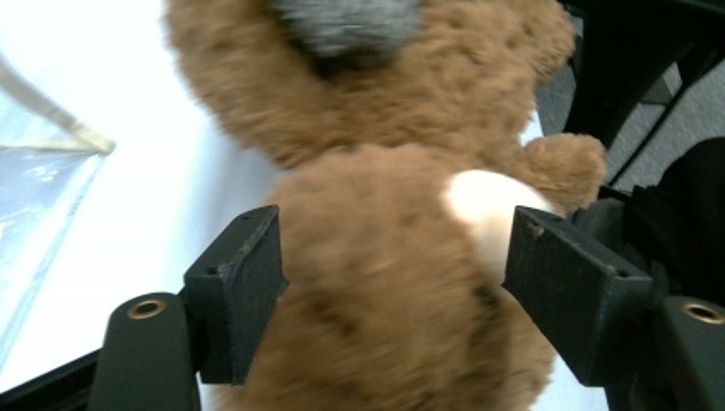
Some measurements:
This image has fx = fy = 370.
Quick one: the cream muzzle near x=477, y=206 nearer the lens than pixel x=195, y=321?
no
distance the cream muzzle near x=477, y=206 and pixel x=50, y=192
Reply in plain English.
Going straight from the cream muzzle near x=477, y=206 to pixel x=50, y=192 covers 26.7 centimeters.
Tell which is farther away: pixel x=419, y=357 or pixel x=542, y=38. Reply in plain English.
Between pixel x=419, y=357 and pixel x=542, y=38, the greater distance from the camera belongs to pixel x=542, y=38.
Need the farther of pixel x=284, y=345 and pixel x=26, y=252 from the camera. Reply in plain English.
As for pixel x=284, y=345 and pixel x=26, y=252, the farther away is pixel x=26, y=252.
